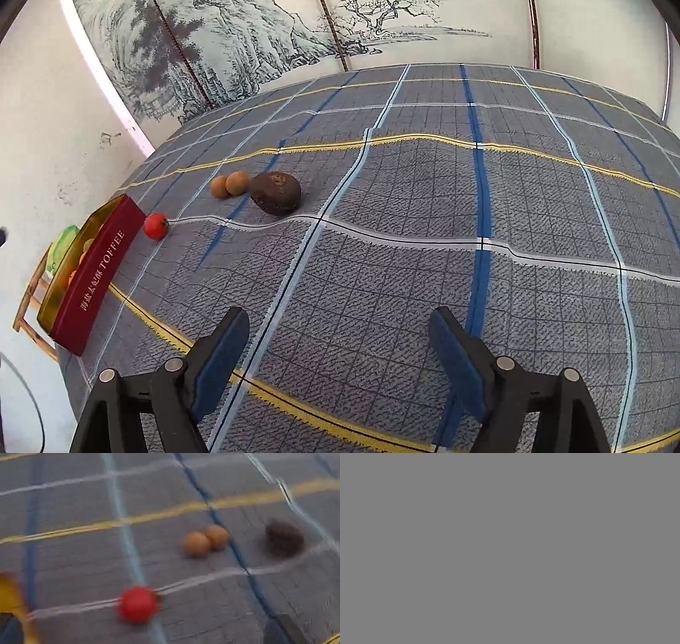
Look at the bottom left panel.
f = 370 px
Question: What would you say the width of the small red fruit at pixel (139, 604) is (centimeters)? Just the number.
Answer: 3

Question: Estimate the true distance between the dark brown fruit at pixel (285, 537) and the small red fruit at pixel (139, 604). Use centimeters. Just the number.
Answer: 16

Question: Let me know the depth of the dark brown fruit at pixel (285, 537). Use centimeters. Just the number.
Answer: 34

